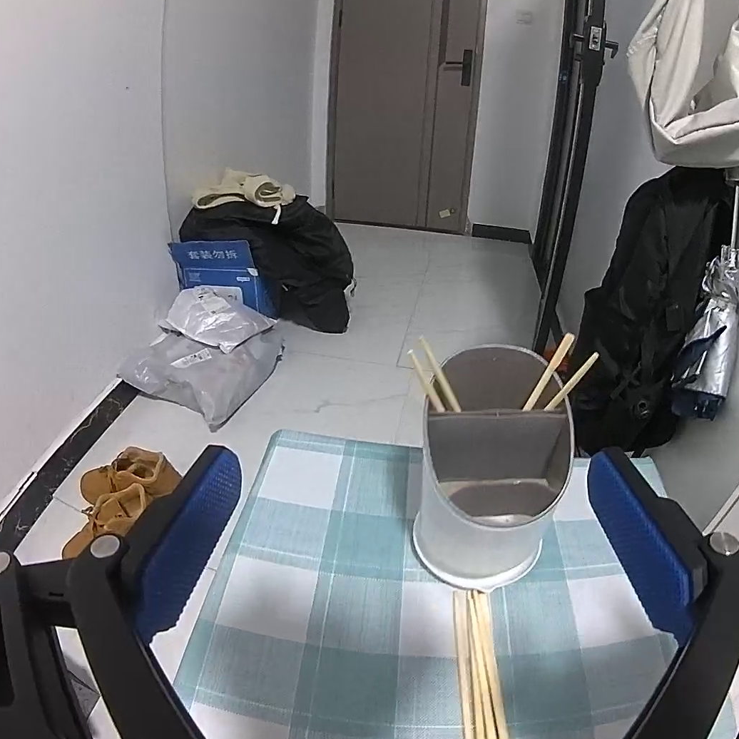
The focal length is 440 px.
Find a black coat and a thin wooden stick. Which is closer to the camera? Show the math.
Black coat: pixel (304, 261), depth ≈ 131.1 cm
Thin wooden stick: pixel (569, 338), depth ≈ 30.9 cm
Compare the depths: 30.9 < 131.1
Answer: thin wooden stick
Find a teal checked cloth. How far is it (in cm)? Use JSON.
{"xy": [319, 660], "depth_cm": 25.3}
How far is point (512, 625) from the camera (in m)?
0.289
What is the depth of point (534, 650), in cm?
26.7
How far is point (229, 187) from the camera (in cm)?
128.7
